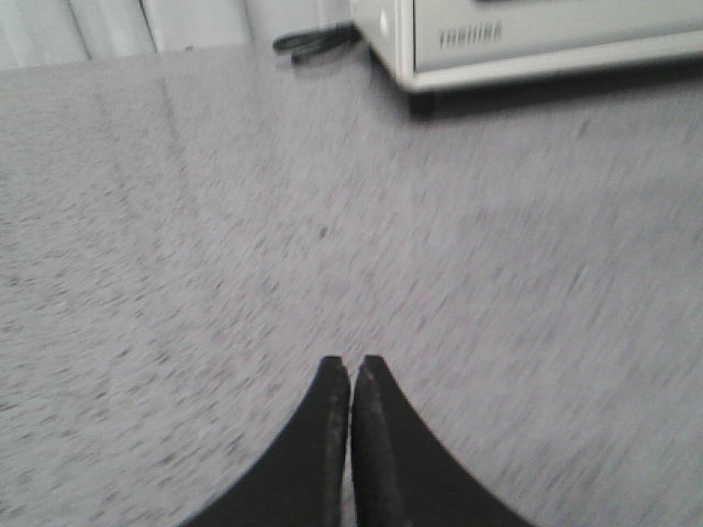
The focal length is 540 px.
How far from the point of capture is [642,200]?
26.8 cm

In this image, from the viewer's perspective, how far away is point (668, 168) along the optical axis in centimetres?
29.4

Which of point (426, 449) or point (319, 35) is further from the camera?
point (319, 35)

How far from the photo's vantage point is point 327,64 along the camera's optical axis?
511 mm

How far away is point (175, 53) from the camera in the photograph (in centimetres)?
58.6

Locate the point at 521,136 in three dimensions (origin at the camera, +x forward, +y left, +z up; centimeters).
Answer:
(34.1, -10.6, 6.6)

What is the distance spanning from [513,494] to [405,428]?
8.4cm

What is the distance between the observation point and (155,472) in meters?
0.161

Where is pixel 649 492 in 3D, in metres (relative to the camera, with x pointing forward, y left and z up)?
(0.145, -0.079, -0.067)

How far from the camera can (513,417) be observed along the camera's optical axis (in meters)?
0.168

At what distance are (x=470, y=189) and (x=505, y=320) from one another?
104 millimetres

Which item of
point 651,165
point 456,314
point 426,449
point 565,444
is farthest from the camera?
point 651,165

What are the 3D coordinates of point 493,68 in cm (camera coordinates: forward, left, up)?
(33.5, -8.7, 10.7)

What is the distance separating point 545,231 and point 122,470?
196 millimetres

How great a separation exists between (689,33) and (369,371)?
36.3 centimetres

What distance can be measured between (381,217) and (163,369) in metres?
0.127

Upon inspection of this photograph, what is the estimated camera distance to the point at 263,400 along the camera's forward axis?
18.0cm

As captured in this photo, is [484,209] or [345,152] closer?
[484,209]

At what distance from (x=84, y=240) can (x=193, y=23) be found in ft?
1.284

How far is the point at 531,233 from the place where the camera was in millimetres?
252

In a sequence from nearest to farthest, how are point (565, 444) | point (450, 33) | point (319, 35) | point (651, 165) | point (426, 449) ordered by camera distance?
point (426, 449)
point (565, 444)
point (651, 165)
point (450, 33)
point (319, 35)

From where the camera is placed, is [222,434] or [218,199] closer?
[222,434]

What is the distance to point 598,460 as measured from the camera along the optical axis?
0.508 feet
